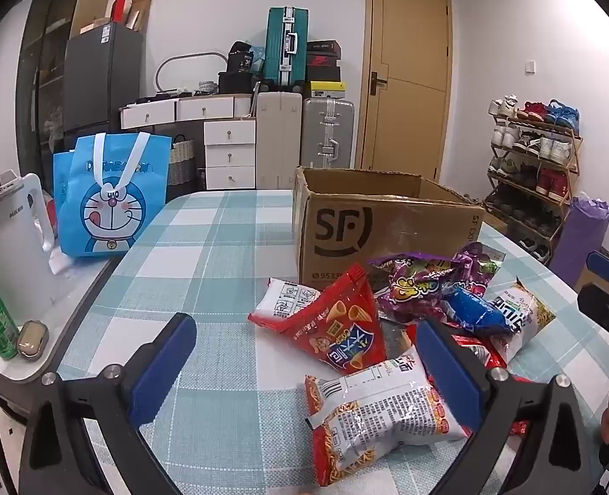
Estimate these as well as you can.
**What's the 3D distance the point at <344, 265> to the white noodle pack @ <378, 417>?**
8.0 inches

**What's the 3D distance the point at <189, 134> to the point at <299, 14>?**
61.6 inches

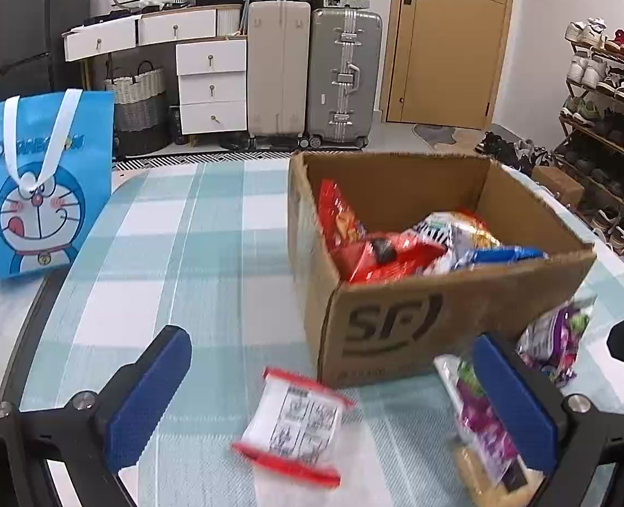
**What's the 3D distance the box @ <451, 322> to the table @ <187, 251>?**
12.8 inches

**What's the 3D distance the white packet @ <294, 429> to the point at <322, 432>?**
0.8 inches

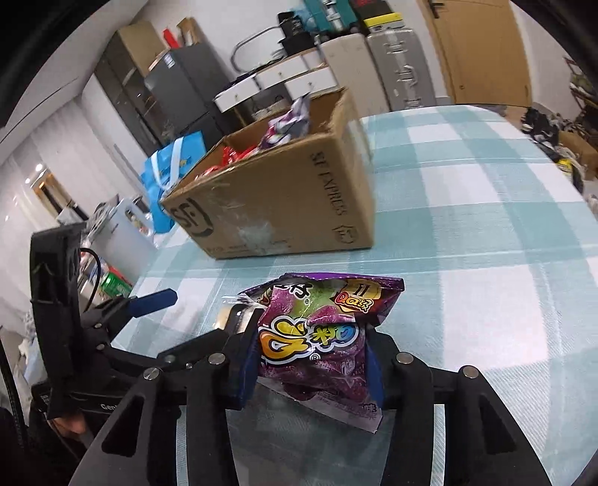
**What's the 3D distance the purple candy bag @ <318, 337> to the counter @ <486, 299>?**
4.9 inches

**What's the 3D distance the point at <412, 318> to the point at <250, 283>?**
6.4 inches

